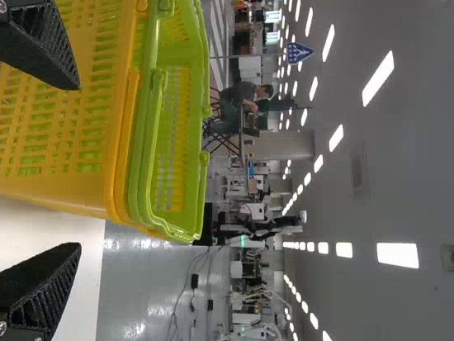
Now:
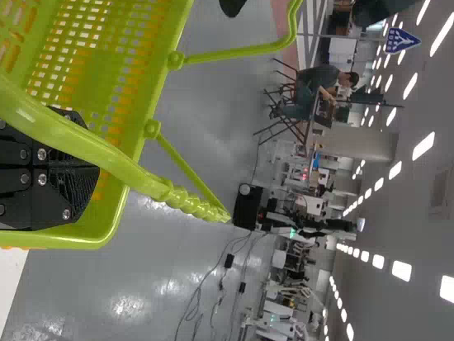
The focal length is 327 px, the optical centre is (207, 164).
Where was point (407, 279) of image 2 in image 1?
[350, 256]
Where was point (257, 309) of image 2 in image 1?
[227, 323]
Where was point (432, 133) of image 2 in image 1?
[341, 125]
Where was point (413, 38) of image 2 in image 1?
[308, 49]
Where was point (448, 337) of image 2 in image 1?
[392, 294]
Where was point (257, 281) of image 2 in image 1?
[221, 296]
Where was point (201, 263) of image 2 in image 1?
[171, 289]
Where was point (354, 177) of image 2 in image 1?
[284, 177]
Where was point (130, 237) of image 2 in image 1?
[106, 275]
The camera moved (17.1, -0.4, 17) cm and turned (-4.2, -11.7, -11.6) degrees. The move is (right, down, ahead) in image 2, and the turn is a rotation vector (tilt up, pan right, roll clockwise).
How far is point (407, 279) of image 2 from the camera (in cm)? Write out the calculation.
In image 1: (350, 256)
Lens distortion: small
Corrected for the turn = (350, 256) rotated by (4.2, 11.7, 11.6) degrees = (411, 276)
Shift in x = 411 - 407 = 4 px, too small to triangulate
Depth: about 527.1 cm
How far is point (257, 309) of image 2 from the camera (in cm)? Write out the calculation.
In image 1: (227, 323)
Lens distortion: small
Corrected for the turn = (227, 323) rotated by (4.2, 11.7, 11.6) degrees = (263, 305)
Shift in x = 263 - 257 = 6 px, too small to triangulate
Depth: about 808.3 cm
